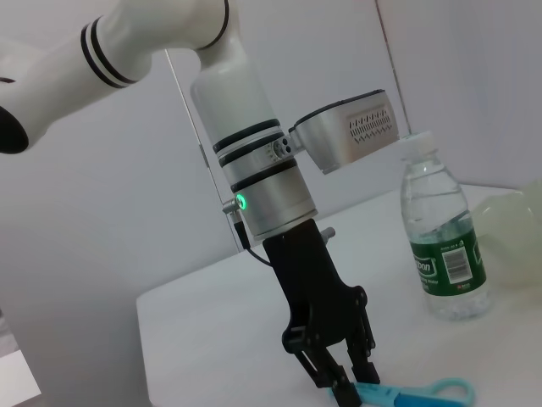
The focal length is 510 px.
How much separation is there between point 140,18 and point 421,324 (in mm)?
372

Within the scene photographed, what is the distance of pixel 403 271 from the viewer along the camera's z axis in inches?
25.28

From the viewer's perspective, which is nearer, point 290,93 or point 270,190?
point 270,190

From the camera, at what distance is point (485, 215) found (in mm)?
598

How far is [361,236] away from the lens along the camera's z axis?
0.83 m

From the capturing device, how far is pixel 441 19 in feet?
2.69

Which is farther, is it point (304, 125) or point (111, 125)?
point (111, 125)

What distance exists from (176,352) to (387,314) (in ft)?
0.84

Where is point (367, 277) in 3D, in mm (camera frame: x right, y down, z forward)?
(116, 94, 660)

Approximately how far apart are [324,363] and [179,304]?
44.6 cm

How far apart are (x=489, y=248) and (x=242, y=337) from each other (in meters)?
0.29

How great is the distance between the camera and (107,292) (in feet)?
2.92

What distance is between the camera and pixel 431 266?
47.8cm

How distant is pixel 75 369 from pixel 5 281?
19.2 cm

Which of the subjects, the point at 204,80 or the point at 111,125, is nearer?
the point at 204,80

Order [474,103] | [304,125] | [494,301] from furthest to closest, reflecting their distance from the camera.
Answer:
[474,103] → [494,301] → [304,125]

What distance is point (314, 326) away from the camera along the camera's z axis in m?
0.38

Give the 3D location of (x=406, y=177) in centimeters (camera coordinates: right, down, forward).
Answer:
(12.1, -2.5, 47.7)

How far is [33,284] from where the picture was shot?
2.775ft

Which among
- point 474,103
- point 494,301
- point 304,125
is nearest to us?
point 304,125

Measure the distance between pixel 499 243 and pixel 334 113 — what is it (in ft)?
0.81

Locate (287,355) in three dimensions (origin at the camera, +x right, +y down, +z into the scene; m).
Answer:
(0.011, 0.155, 0.529)

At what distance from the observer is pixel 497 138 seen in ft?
2.62
